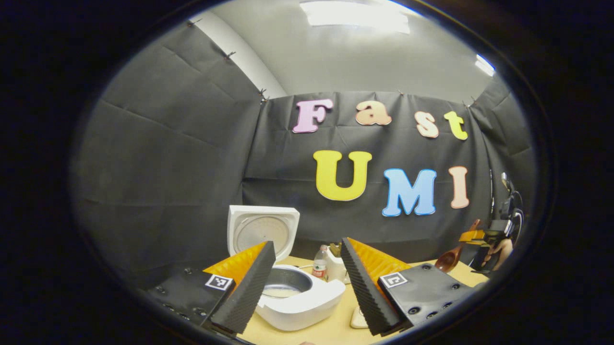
From the camera, how far is the small bottle @ [320, 262]? Use centimetres. Digits only.
59.8
Between the spot at [336, 170] and the white chopstick holder @ [338, 269], which is nearer the lens?
white chopstick holder @ [338, 269]
I'd like the distance from the camera to the inner pot @ [282, 283]. Use centimetres. Digits only.
47.0
how far away is the spot at [190, 124] from the camera in this shot
Use centimetres. Digits only.
61.5
